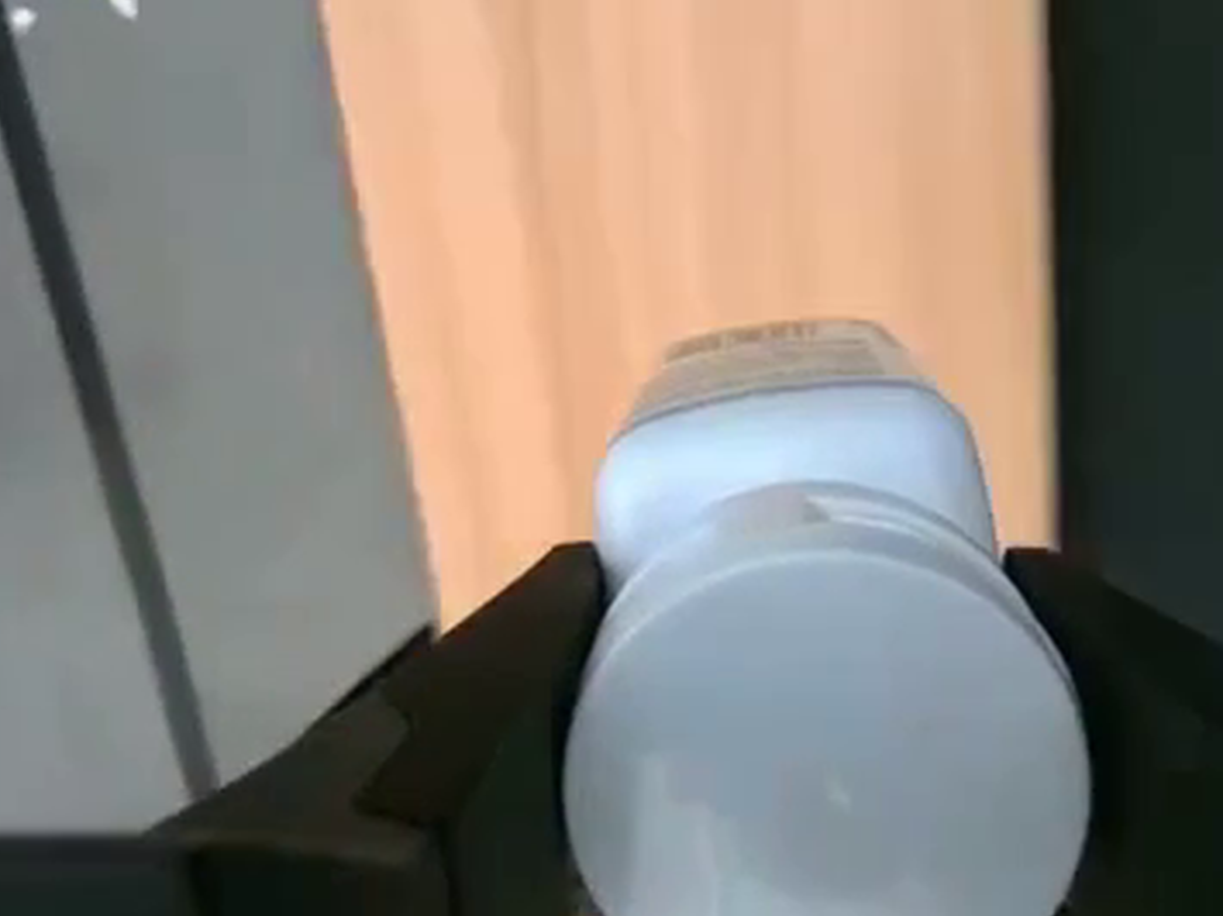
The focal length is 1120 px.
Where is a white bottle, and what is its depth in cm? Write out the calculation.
Location: (800, 683)
Endpoints: (587, 664), (1062, 664)
Span in the image = 1062 − 587 = 475 px
Actual span ≈ 3.4 cm
Depth = focal length × actual span ÷ span in the image = 1120 × 3.4 ÷ 475 = 8.0 cm
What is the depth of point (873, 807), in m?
0.082
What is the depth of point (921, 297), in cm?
28.5
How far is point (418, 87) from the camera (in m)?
0.310
